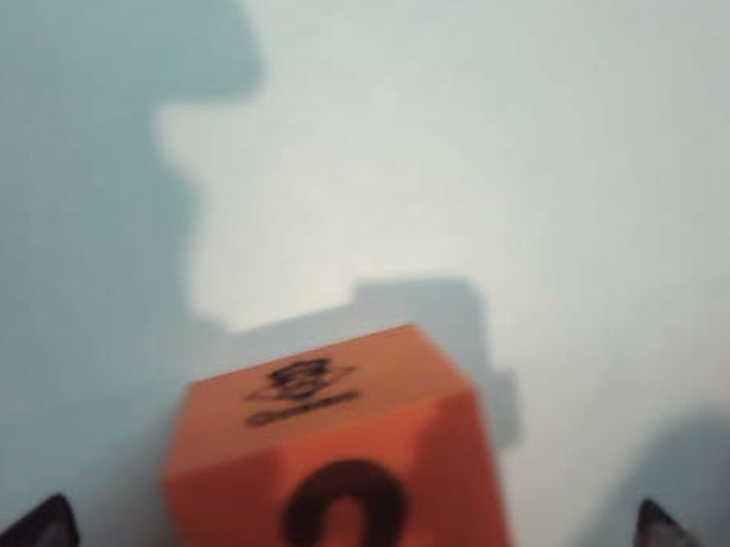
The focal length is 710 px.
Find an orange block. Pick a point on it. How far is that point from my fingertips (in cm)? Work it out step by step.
Where the fingertips would meet: at (352, 525), depth ≈ 9.5 cm
Orange block: at (330, 480), depth ≈ 10.7 cm
Forward = object depth − fingertip depth = 10.7 − 9.5 = 1.2 cm
Right of the fingertips ≈ -0.4 cm
Down from the fingertips ≈ -0.2 cm
Distance = √(forward² + right² + down²) = √(1.2² + (-0.4)² + (-0.2)²) = 1.3 cm
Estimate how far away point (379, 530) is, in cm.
10.9
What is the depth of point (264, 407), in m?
0.126
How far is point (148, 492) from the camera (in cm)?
15.7
